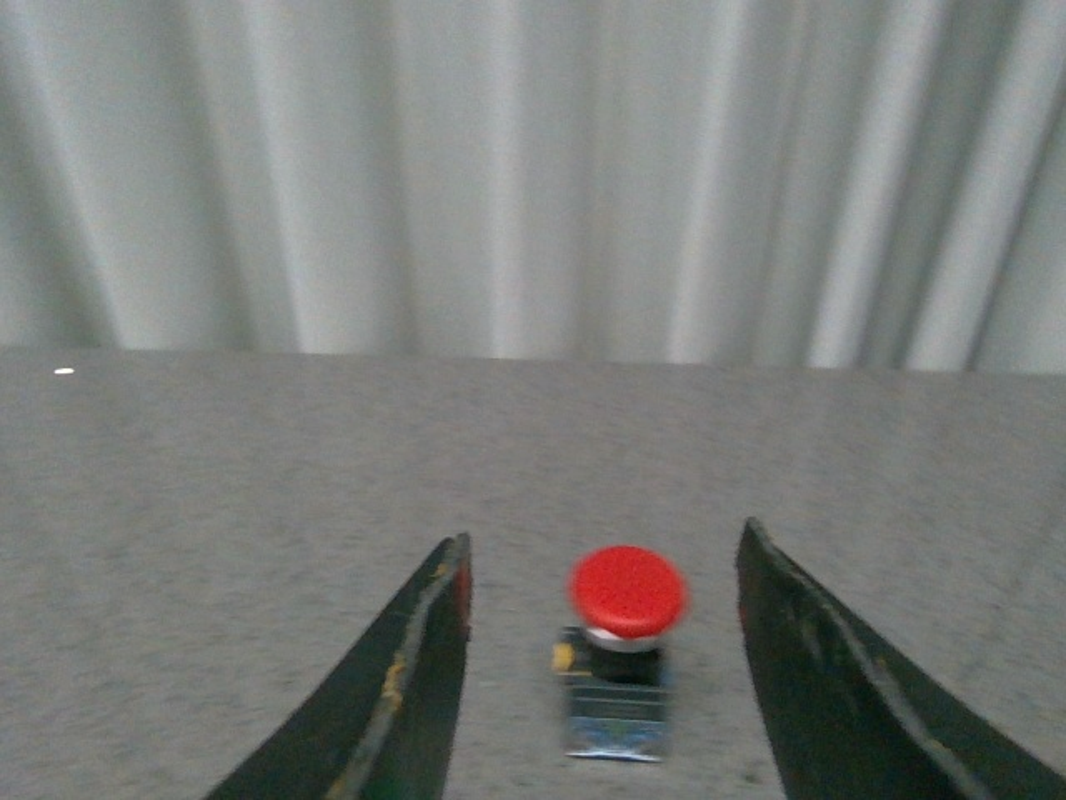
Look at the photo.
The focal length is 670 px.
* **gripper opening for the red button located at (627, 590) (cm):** 3.7
